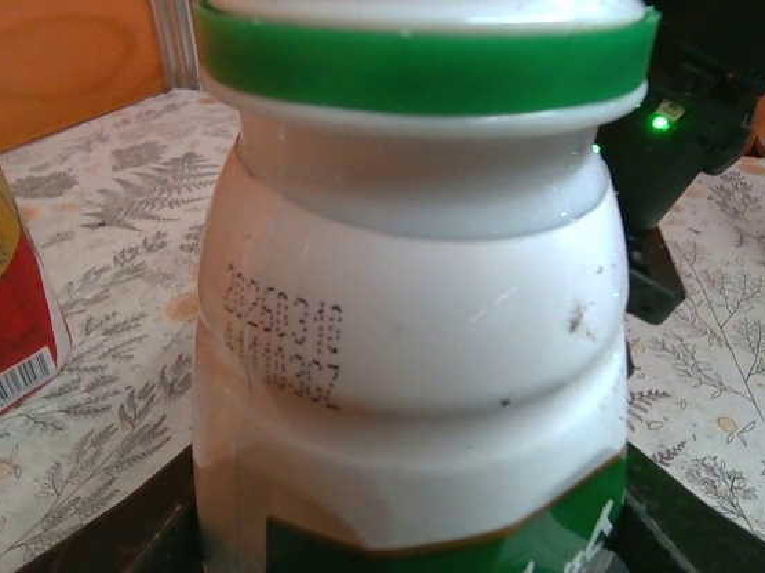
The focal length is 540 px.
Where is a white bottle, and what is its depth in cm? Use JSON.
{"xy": [408, 383], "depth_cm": 4.9}
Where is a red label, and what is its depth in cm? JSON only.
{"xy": [2, 331], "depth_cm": 23.0}
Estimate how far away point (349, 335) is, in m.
0.05
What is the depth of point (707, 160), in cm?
16.8
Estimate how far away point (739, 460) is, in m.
0.23
